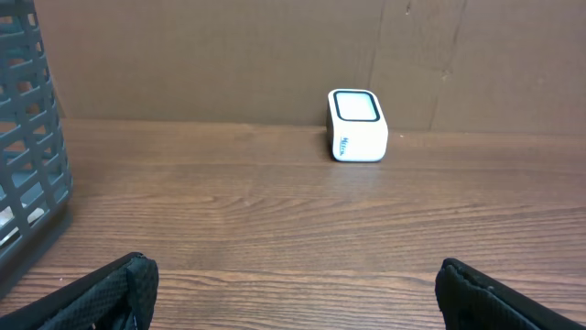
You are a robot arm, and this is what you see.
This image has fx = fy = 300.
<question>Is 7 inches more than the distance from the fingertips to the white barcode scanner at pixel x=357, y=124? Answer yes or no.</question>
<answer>no</answer>
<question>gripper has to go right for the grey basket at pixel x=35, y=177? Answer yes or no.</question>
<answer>no</answer>
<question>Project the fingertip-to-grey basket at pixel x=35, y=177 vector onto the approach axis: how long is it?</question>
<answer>around 6.4 inches</answer>
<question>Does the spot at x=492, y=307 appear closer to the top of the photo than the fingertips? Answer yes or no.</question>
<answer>no</answer>
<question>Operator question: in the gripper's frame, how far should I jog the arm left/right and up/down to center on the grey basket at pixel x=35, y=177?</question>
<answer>left 9.2 inches and down 2.1 inches</answer>
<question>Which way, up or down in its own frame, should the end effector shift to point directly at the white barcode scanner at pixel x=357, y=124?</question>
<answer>down</answer>
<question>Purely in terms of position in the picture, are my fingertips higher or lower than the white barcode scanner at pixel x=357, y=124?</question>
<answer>lower</answer>
